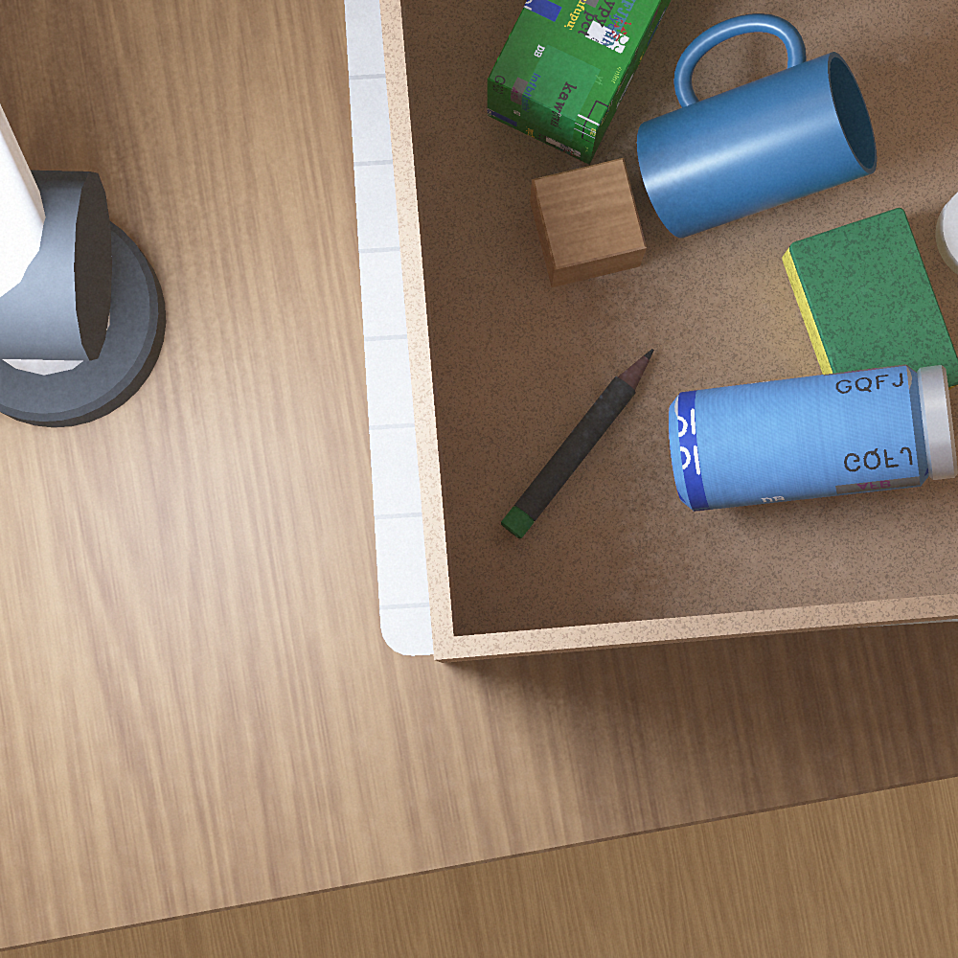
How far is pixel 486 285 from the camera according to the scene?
1.144 m

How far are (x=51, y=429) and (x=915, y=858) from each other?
39.22 inches

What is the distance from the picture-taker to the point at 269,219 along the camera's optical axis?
115.2 centimetres

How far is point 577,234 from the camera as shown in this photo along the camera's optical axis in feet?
3.588

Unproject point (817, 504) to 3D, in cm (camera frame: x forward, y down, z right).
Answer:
(113.1, 1.4, 19.2)

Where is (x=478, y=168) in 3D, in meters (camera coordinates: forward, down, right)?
(1.151, -0.179, 0.000)

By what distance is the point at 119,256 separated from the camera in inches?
43.88

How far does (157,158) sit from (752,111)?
34.5 centimetres

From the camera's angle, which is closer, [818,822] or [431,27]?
[431,27]

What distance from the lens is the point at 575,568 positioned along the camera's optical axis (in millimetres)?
1127

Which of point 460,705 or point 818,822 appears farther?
point 818,822

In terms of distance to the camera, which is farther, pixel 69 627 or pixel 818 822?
pixel 818 822

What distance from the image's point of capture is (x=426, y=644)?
1.126m

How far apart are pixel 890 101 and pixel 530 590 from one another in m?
0.352

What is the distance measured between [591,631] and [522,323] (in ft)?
0.812

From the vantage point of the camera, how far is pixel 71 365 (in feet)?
3.610

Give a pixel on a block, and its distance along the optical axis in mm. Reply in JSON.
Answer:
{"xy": [587, 222], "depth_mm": 1094}

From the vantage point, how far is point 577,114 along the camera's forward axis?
1.080 metres

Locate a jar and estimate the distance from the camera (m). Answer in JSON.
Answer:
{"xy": [811, 437], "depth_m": 1.044}
